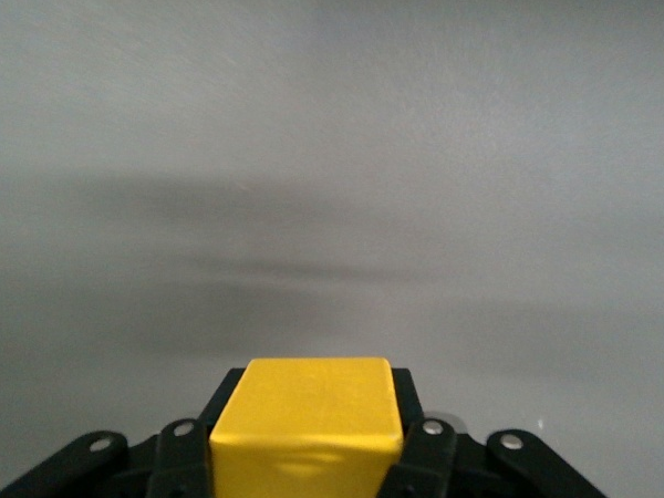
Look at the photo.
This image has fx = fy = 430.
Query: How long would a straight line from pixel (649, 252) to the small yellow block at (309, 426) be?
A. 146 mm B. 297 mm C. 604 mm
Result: B.
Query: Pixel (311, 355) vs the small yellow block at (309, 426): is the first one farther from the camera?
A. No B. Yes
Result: B.
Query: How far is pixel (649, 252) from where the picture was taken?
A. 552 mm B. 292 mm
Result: B.
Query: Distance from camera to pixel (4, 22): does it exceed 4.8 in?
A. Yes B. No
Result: A.
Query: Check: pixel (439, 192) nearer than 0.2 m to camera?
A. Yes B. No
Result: B.
